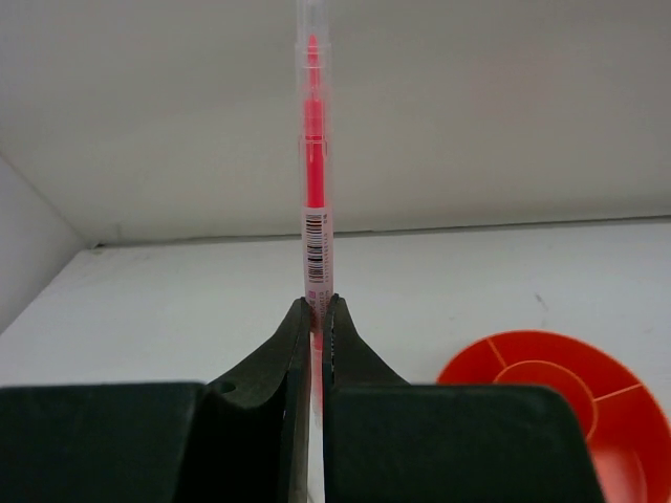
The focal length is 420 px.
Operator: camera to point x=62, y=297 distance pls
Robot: 28.8 inches
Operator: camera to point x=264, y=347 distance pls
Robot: 3.9 inches
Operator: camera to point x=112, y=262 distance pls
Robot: 30.4 inches
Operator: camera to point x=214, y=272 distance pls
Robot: 26.0 inches
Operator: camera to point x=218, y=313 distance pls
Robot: 23.1 inches
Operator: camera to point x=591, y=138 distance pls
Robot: 18.3 inches
